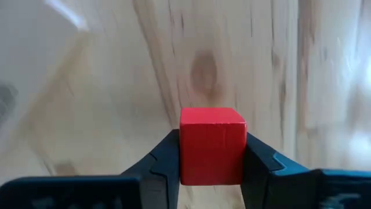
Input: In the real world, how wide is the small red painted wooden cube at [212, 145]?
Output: 0.029 m
